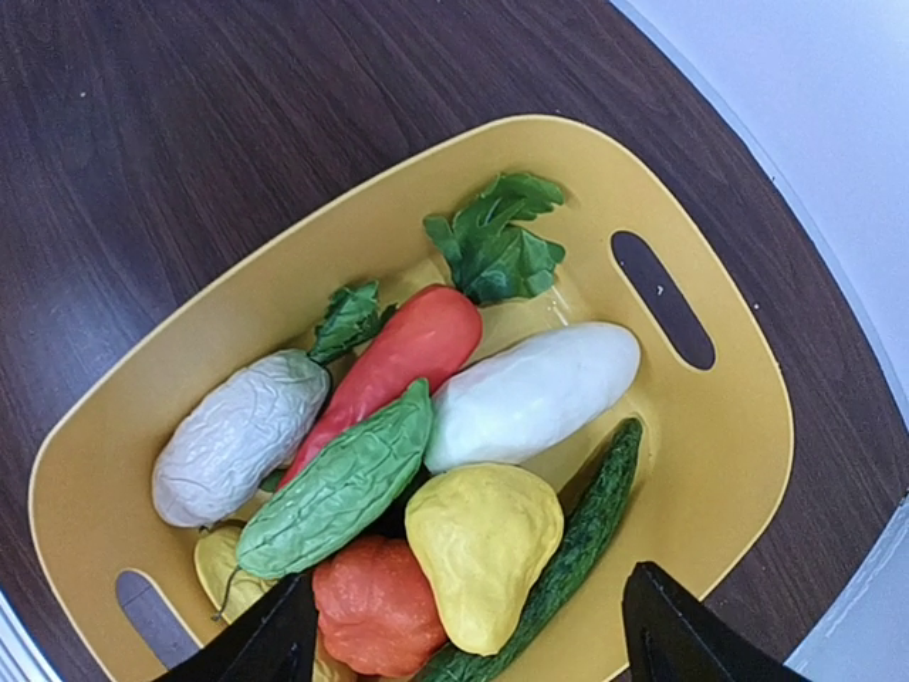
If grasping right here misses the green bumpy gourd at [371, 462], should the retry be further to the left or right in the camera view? Left.
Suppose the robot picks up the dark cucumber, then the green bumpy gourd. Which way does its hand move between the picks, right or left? Left.
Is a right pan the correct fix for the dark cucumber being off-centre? Yes.
